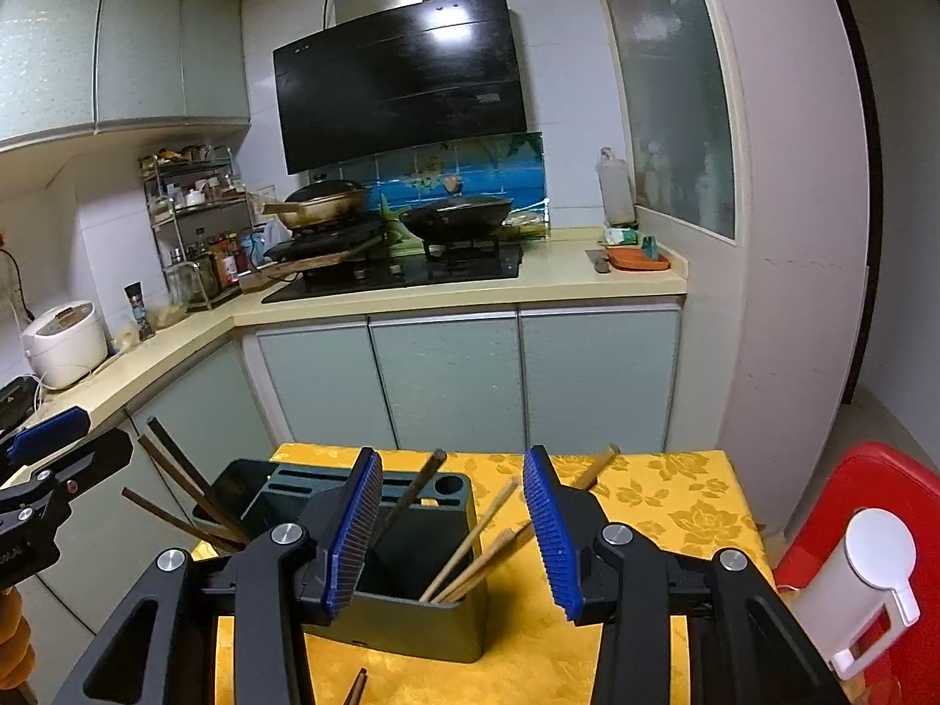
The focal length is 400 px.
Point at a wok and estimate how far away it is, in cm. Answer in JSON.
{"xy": [454, 219], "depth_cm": 97.3}
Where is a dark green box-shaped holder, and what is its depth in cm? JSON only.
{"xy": [385, 617], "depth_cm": 24.2}
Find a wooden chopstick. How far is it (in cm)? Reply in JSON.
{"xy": [494, 508], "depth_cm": 23.0}
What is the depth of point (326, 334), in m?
1.011
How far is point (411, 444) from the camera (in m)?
1.121
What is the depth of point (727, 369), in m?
0.597
